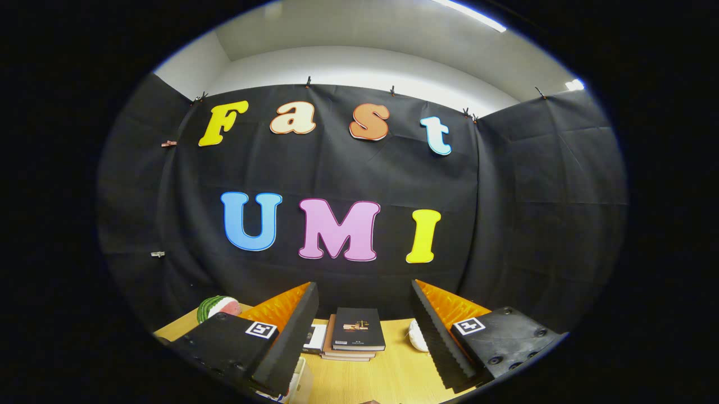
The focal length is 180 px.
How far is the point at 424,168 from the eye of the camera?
876mm

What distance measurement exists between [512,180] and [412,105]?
0.75 metres

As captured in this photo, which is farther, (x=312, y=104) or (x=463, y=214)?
(x=463, y=214)

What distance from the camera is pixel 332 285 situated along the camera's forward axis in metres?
0.79

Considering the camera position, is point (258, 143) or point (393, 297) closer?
point (258, 143)

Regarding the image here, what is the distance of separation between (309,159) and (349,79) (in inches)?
26.04

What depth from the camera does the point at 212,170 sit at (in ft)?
2.28

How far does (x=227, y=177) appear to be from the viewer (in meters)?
0.71

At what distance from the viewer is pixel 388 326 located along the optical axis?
65.6 centimetres

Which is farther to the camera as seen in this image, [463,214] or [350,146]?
[463,214]

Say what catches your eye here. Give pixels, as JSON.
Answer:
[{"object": "watermelon slice toy", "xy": [217, 307]}, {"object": "wooden table", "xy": [387, 376]}]

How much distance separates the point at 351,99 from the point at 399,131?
0.33 meters

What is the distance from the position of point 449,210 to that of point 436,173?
235 mm

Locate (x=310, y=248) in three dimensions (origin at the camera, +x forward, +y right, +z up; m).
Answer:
(0.782, -0.242, -0.203)

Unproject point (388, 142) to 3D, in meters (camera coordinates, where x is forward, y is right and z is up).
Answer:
(0.844, 0.117, 0.377)

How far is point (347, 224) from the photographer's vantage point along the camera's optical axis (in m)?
0.81

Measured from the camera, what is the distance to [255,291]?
0.72m

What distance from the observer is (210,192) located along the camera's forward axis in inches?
27.35
